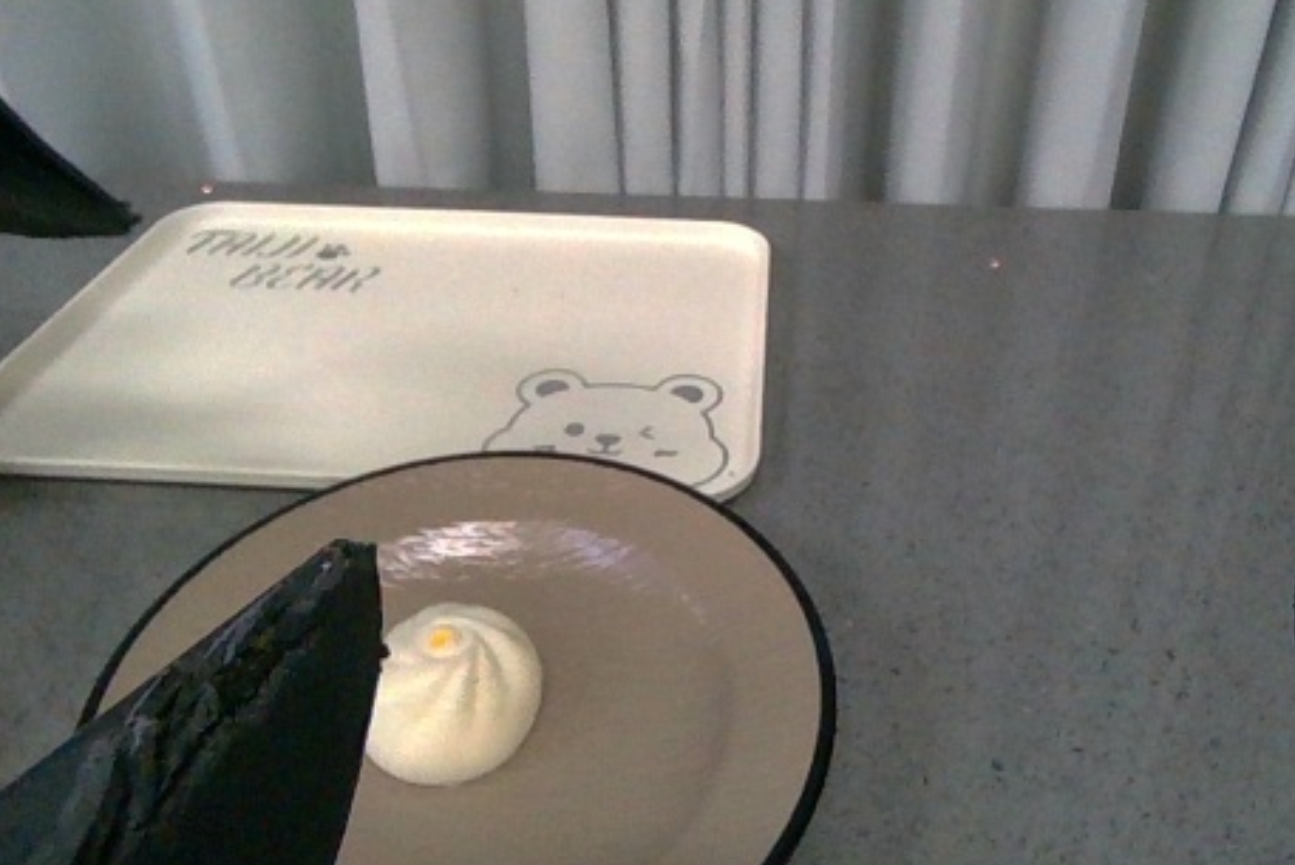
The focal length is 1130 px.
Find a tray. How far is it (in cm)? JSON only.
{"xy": [264, 341], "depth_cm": 58.6}
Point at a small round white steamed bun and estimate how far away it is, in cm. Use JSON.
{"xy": [454, 710], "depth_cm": 33.0}
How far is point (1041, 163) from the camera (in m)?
0.74
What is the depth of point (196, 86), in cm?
73.5
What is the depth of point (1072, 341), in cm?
60.6
